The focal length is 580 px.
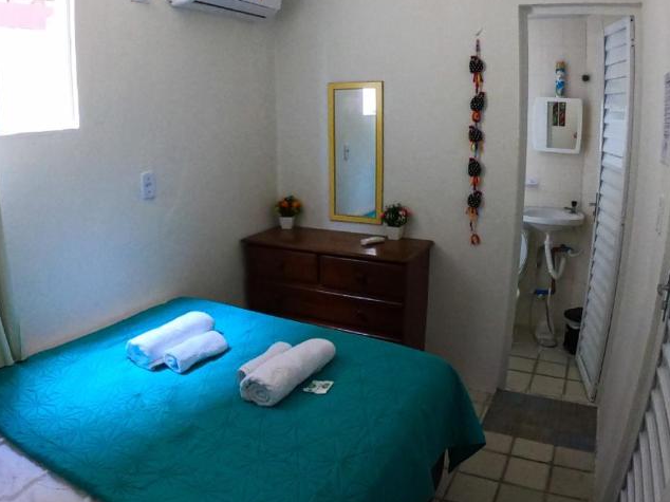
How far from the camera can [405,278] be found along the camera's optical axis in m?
3.07

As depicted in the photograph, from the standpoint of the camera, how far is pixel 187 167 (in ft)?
9.84

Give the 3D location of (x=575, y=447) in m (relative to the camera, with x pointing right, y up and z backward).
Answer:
(1.15, -0.94, -2.90)

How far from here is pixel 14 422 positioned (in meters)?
1.81

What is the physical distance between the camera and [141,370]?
2194mm

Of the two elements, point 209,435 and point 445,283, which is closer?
point 209,435

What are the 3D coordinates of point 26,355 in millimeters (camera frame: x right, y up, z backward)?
(-1266, -428, -2331)

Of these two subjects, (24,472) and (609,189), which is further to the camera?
(609,189)

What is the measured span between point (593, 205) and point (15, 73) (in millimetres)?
3397

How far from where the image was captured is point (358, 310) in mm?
3210

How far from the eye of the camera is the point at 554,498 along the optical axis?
2.55m

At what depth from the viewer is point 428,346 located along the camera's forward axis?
140 inches

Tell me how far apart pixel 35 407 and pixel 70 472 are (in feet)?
1.36

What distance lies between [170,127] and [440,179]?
1.51 metres

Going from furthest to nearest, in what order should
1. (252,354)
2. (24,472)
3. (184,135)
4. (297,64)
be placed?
(297,64) > (184,135) > (252,354) > (24,472)

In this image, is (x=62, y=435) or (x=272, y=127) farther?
(x=272, y=127)

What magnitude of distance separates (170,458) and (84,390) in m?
0.54

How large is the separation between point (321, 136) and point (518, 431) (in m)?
1.97

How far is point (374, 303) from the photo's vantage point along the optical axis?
3.16 m

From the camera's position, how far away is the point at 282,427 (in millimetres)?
1840

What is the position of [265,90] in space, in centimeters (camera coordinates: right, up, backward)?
(-43, 99, -351)

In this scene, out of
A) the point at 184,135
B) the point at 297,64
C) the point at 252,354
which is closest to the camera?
the point at 252,354

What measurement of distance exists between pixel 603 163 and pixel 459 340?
4.40 feet
